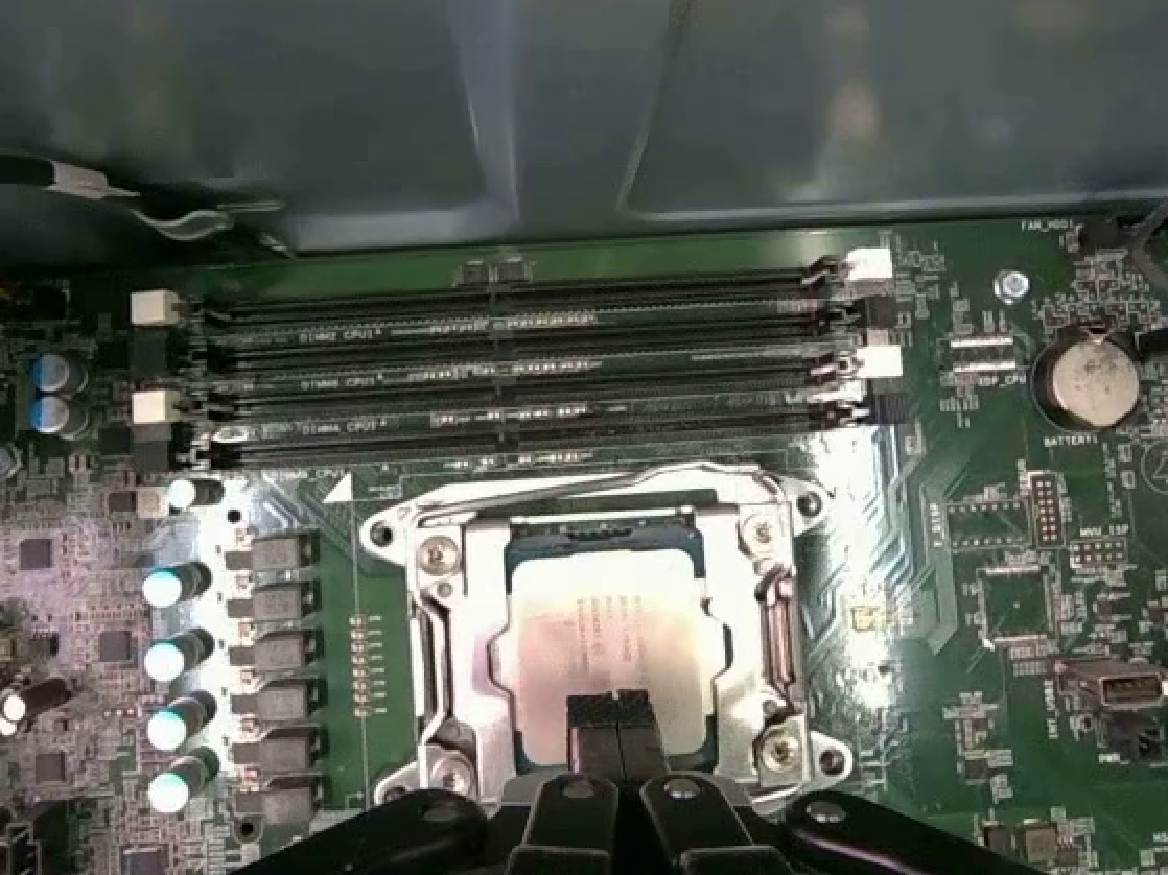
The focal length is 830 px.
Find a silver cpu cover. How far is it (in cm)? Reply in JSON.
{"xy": [678, 608], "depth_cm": 17.4}
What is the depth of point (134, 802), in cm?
17.4
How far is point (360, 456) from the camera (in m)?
0.182
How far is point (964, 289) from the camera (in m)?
0.190
